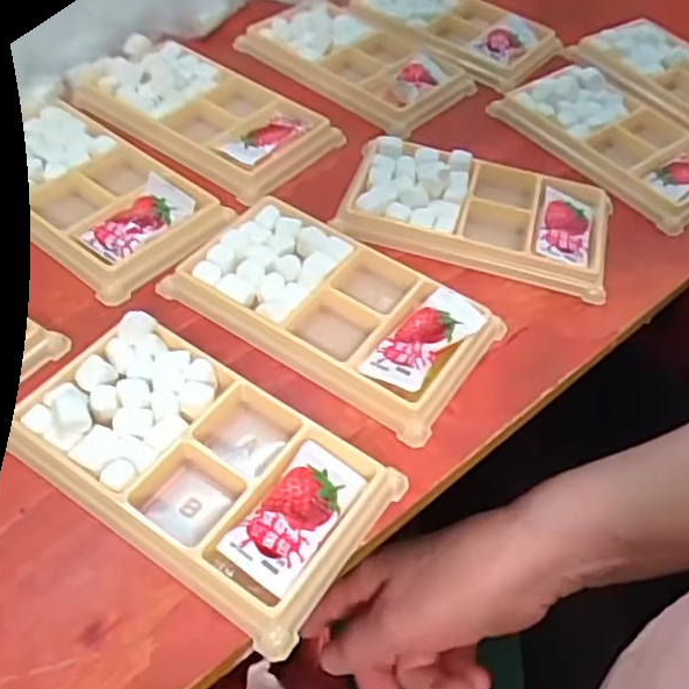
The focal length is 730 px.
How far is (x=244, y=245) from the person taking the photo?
1.113 feet

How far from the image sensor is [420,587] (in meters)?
0.327

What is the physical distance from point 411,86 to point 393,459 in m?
0.246

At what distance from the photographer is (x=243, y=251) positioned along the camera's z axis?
337mm

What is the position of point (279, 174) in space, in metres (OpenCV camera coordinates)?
(-0.034, -0.089, 0.382)

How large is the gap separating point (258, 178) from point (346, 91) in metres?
0.098

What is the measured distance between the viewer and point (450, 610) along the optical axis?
32.5 cm

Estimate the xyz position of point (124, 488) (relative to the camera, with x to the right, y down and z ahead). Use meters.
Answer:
(-0.077, 0.051, 0.257)

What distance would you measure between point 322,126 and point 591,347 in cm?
18.9

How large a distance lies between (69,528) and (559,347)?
8.50 inches

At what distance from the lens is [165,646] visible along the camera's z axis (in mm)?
237

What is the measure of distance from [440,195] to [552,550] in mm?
179

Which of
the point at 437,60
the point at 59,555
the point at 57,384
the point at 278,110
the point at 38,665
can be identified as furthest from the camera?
the point at 437,60

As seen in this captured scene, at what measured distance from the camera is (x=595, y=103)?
440 mm

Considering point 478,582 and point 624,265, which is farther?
point 624,265

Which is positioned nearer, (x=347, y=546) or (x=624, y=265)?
(x=347, y=546)

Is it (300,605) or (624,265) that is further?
(624,265)

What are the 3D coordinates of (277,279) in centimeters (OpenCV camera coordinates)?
(-3.0, -2.9, 32.9)

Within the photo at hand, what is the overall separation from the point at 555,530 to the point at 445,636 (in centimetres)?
6.9

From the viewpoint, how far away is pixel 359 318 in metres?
0.322

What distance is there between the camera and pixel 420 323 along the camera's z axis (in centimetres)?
31.6

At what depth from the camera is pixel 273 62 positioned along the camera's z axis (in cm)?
45.7

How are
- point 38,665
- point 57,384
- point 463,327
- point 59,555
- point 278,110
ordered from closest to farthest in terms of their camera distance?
point 38,665
point 59,555
point 57,384
point 463,327
point 278,110
